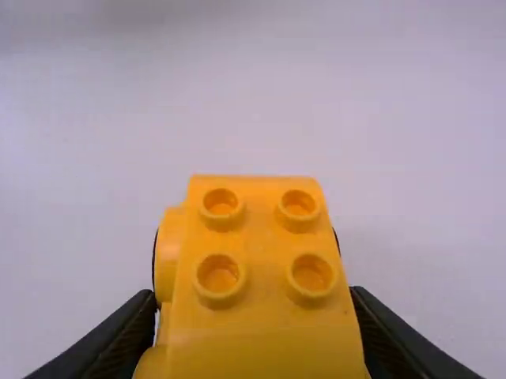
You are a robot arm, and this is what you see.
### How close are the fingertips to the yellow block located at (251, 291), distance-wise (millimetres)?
About 34 mm from the yellow block located at (251, 291).

